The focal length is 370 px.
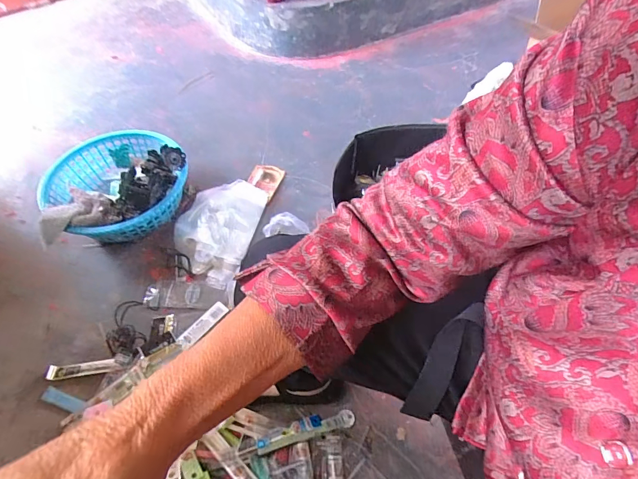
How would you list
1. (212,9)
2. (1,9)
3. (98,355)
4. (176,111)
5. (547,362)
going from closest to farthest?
(547,362) → (98,355) → (176,111) → (212,9) → (1,9)

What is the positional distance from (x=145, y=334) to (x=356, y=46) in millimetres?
1244

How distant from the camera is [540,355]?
198 millimetres

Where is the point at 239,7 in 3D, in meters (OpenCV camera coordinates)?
(-0.277, -0.807, 1.296)

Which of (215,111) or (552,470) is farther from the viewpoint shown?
(215,111)

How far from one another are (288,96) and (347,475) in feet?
3.52

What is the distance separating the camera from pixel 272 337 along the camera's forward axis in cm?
21.9

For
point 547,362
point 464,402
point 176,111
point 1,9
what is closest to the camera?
point 547,362

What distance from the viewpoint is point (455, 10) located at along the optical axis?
1593mm

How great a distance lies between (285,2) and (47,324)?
1.16 metres

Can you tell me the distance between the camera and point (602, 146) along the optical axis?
0.15m

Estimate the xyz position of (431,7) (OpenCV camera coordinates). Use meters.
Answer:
(0.458, -0.950, 1.520)

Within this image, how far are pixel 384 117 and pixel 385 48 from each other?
441 millimetres

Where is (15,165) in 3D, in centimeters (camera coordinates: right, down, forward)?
(-88.0, -21.5, 107.9)

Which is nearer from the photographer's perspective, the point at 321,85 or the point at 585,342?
the point at 585,342

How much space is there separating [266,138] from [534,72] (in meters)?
0.98

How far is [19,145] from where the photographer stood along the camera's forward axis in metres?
1.13

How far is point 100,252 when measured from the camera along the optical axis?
0.89 metres

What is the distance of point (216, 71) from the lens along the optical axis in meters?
1.32

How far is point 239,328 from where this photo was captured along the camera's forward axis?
0.698ft

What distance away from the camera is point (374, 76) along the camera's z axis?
1309 mm

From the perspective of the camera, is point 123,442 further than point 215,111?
No

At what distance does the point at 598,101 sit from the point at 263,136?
1.03 m
